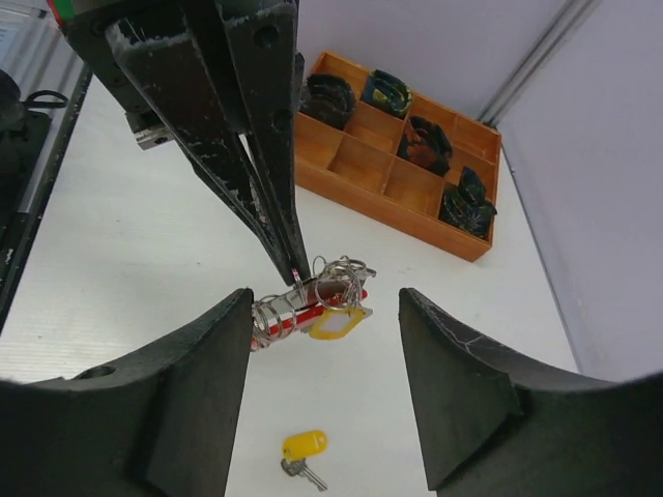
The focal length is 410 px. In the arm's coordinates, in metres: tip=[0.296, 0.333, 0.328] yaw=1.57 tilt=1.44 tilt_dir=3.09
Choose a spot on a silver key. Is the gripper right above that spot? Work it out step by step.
Silver key: at (297, 466)
Spot straight below the gripper: (230, 419)
Gap right in the image ≈ 0.071 m
Gap up in the image ≈ -0.042 m
Image right, in the arm's axes = (cos(yaw), sin(yaw)) = (cos(1.57), sin(1.57)) = (0.001, 1.000)
Image up, in the arm's axes = (-sin(yaw), cos(yaw)) = (-1.000, 0.001)
Move = gap right × image right + gap up × image up = 0.071 × (0.001, 1.000) + (-0.042) × (-1.000, 0.001) = (0.042, 0.071) m
Goal = tip + move = (0.296, 0.333) + (0.042, 0.071) = (0.338, 0.404) m
Distance to move = √(0.042² + 0.071²) = 0.082 m
Lined up (within 0.02 m)? 0.082 ≥ 0.02, so no
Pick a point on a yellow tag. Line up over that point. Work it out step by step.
Yellow tag: at (335, 323)
Spot straight below the gripper: (230, 419)
Gap right in the image ≈ 0.023 m
Gap up in the image ≈ 0.013 m
Image right, in the arm's axes = (cos(yaw), sin(yaw)) = (cos(1.57), sin(1.57)) = (0.001, 1.000)
Image up, in the arm's axes = (-sin(yaw), cos(yaw)) = (-1.000, 0.001)
Move = gap right × image right + gap up × image up = 0.023 × (0.001, 1.000) + 0.013 × (-1.000, 0.001) = (-0.013, 0.023) m
Goal = tip + move = (0.296, 0.333) + (-0.013, 0.023) = (0.283, 0.356) m
Distance to move = √((-0.013)² + 0.023²) = 0.026 m
Lined up before moving (within 0.02 m)? 0.026 ≥ 0.02, so no
